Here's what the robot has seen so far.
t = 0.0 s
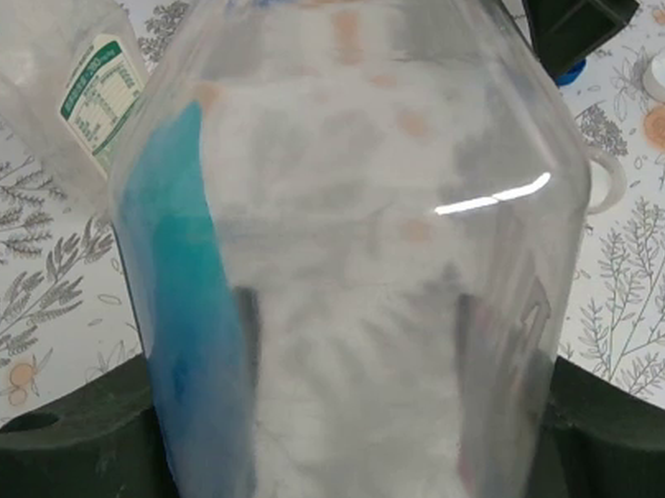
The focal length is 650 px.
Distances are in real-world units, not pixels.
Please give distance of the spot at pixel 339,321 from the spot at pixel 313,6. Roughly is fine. 3 cm
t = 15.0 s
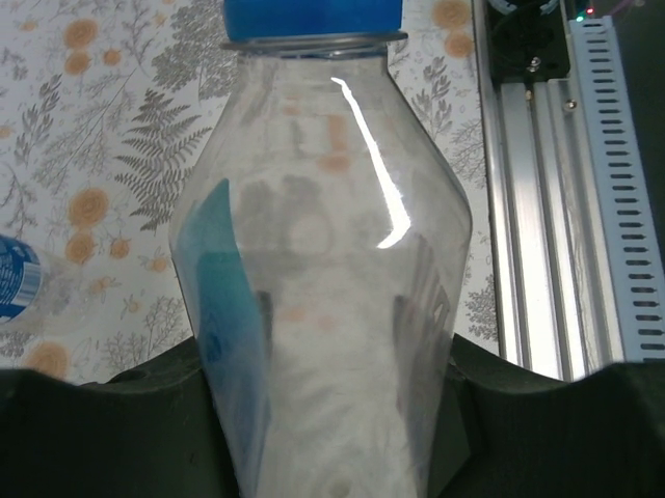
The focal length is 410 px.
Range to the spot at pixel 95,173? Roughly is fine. 40 cm
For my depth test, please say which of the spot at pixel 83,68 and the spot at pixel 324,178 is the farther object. The spot at pixel 83,68
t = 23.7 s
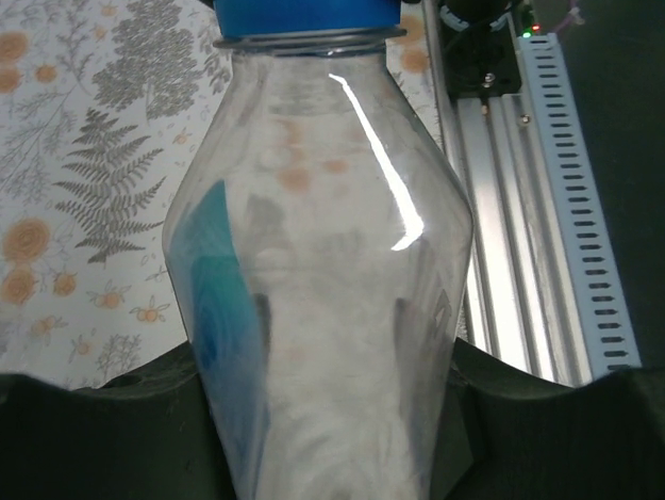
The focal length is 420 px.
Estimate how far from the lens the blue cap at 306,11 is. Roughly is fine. 6 cm
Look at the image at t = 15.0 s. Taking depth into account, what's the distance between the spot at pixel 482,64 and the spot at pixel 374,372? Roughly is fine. 41 cm
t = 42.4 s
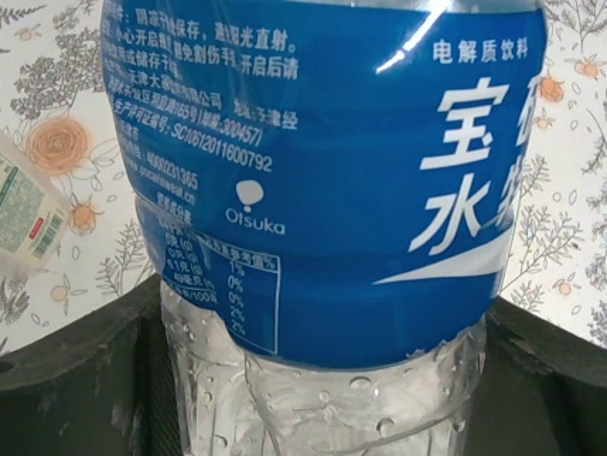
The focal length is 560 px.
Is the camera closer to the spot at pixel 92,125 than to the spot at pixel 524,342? Nope
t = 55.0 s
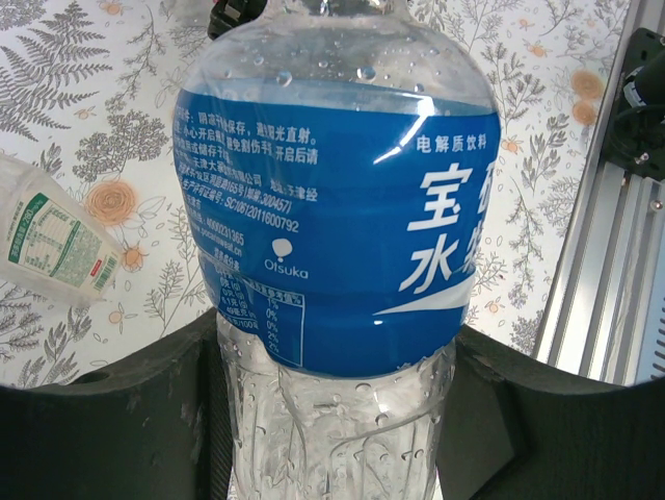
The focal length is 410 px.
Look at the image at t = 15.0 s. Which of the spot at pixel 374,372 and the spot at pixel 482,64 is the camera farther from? The spot at pixel 482,64
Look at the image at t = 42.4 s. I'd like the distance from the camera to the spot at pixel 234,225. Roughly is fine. 7 cm
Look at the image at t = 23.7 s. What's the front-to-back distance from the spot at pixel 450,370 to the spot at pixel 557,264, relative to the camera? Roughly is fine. 27 cm
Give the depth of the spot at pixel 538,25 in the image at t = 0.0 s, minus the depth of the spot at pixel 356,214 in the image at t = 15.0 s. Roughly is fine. 28 cm
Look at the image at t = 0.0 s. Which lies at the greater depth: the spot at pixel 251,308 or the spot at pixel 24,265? The spot at pixel 24,265
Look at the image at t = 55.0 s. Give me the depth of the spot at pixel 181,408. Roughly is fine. 8 cm
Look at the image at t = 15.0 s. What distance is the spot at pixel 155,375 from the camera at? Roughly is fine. 8 cm
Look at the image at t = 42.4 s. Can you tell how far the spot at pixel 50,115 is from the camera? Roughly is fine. 37 cm
